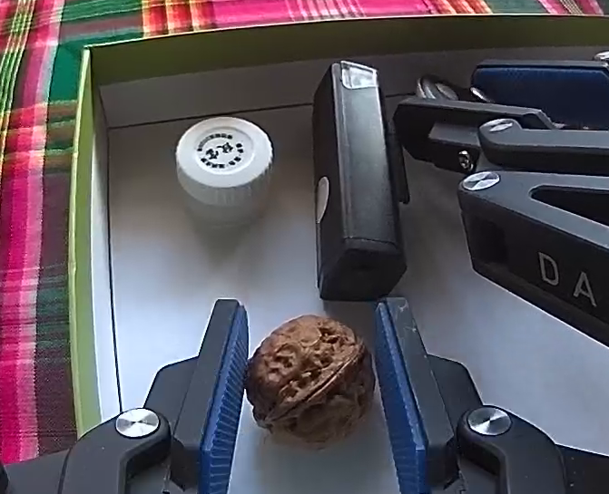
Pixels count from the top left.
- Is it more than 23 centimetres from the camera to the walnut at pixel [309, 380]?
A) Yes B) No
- B
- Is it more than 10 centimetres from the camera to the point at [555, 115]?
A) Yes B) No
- A
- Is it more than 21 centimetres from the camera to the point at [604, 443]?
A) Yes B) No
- B
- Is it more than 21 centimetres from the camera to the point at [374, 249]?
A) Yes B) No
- B
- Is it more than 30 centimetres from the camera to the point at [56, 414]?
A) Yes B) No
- B
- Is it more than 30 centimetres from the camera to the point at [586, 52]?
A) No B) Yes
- A
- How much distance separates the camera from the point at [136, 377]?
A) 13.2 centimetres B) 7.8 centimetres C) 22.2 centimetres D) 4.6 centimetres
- A
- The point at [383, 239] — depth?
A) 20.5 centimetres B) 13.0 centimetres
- B
